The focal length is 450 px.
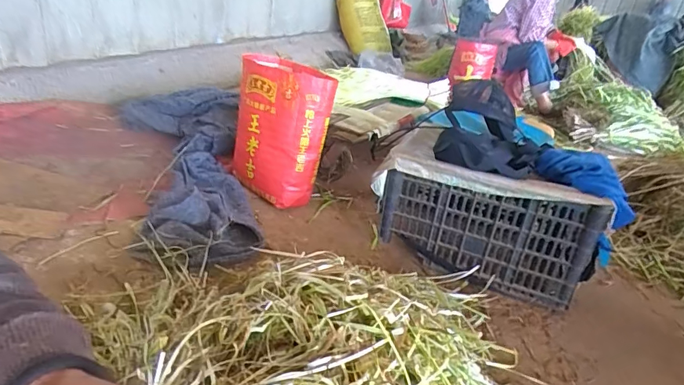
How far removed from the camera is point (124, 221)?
117.3 centimetres

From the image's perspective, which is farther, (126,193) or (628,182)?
(628,182)

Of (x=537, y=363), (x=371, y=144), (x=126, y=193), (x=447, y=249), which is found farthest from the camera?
(x=371, y=144)

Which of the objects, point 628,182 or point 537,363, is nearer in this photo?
point 537,363

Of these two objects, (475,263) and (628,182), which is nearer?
(475,263)

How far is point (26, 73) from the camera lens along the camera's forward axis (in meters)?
1.739

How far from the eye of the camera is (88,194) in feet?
4.200

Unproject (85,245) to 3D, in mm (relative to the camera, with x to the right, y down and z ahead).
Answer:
(-624, 129, 1096)

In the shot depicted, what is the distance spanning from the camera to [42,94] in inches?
70.28

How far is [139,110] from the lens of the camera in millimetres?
1744

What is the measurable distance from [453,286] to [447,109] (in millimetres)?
499

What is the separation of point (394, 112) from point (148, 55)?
123.4 cm

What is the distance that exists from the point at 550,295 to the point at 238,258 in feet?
2.492

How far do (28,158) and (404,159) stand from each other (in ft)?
3.834

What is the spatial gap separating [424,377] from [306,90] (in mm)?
863

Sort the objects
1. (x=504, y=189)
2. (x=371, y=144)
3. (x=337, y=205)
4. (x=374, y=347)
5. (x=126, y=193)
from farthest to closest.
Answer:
1. (x=371, y=144)
2. (x=337, y=205)
3. (x=126, y=193)
4. (x=504, y=189)
5. (x=374, y=347)

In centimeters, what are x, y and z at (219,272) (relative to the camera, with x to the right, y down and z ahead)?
(-28.0, 18.4, 103.2)

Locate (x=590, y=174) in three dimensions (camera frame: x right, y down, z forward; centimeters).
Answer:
(58.0, -4.3, 105.3)

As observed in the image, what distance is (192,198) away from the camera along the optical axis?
1.159 meters

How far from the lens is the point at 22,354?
227mm

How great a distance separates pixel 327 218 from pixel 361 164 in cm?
41.5

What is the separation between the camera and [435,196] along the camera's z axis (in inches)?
44.10

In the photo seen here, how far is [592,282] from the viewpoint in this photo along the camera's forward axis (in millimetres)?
1244
